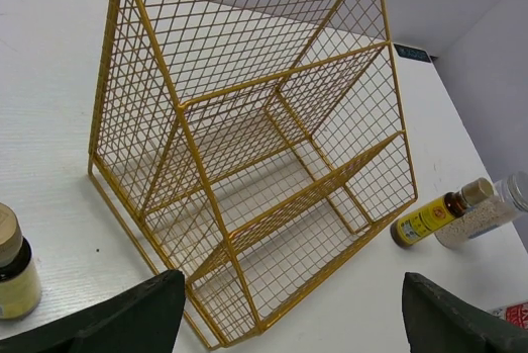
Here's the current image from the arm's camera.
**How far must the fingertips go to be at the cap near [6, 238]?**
About 0.165 m.

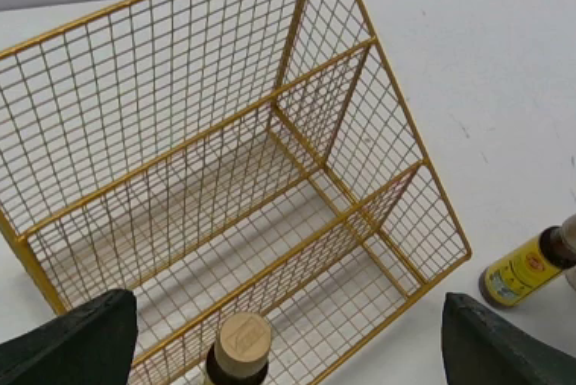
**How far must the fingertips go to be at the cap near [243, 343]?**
About 0.165 m.

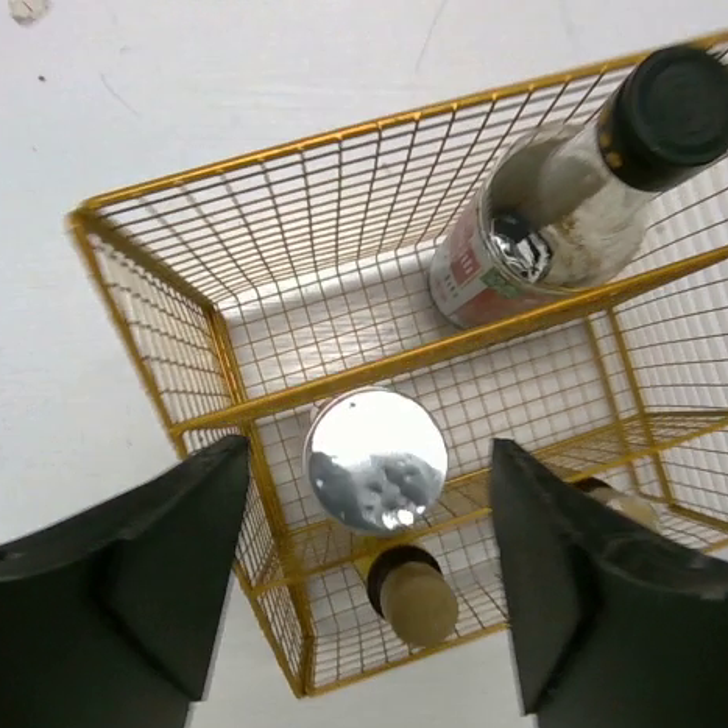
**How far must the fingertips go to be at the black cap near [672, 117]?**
About 0.113 m.

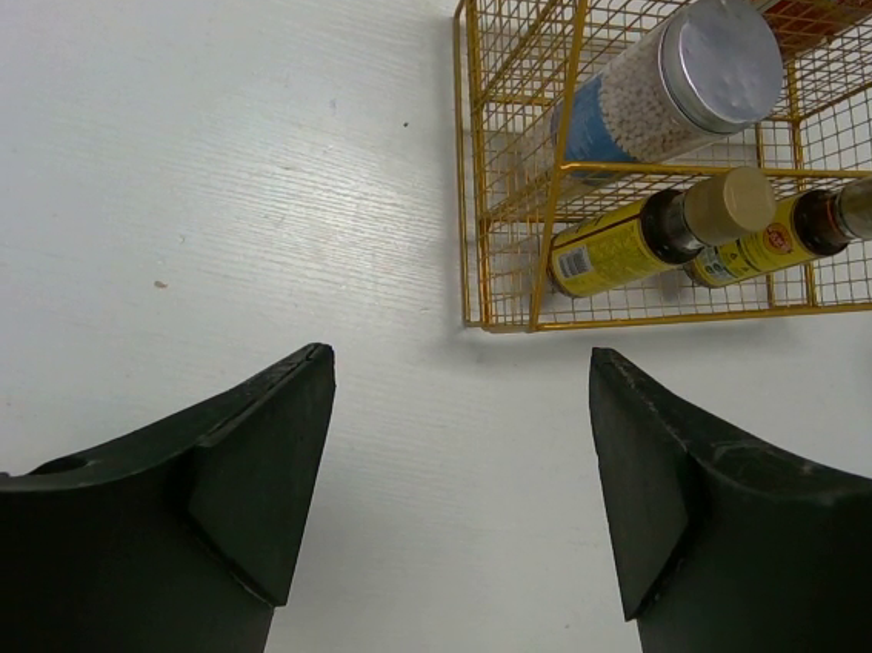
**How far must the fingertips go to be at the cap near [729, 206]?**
About 0.149 m.

